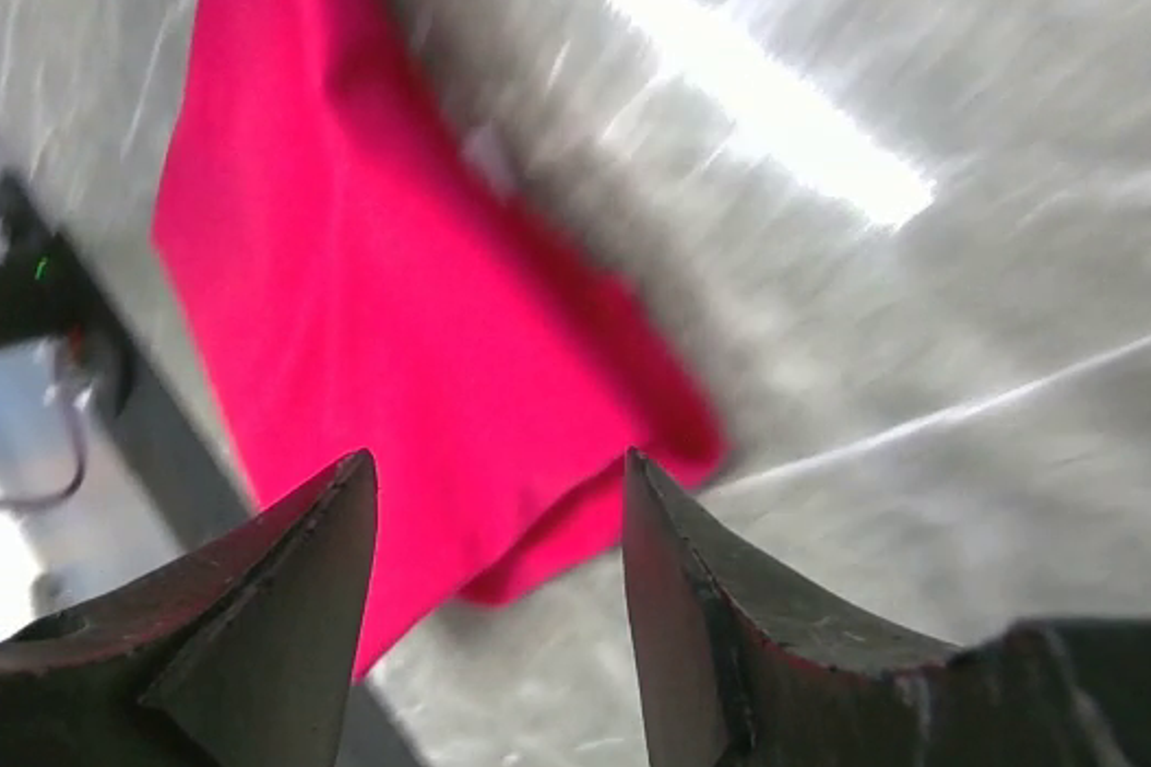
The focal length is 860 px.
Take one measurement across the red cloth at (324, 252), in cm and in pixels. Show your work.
Physical size ≈ 23.3 cm
Edge pixels: (190, 66), (557, 572)
Size in the image = √((557 - 190)² + (572 - 66)²) = 625 px
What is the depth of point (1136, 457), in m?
0.17
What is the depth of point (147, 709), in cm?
6.3
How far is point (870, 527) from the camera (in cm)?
21.4
